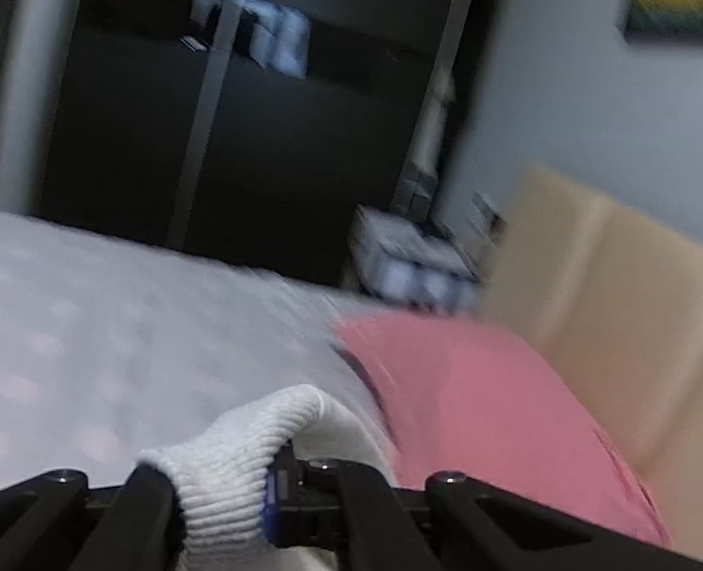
Operator: How far does the camera sit from the surface at 209,414? Report lengths in meters.
Robot: 0.9
Operator: How far does the surface at 240,333 lie from the point of view of this shot? Report lengths in meters.
Robot: 1.2
Operator: Is the camera more than 1 meter away from the surface at 281,260?
Robot: yes
Operator: What's the distance from my viewpoint to the surface at 313,274? Report lengths in meters.
Robot: 2.6
Operator: What is the depth value of the surface at 212,72? Report lengths in meters.
Robot: 2.2
Operator: From this vantage point, how far off is the surface at 75,29? Report lengths in meters.
Robot: 2.1
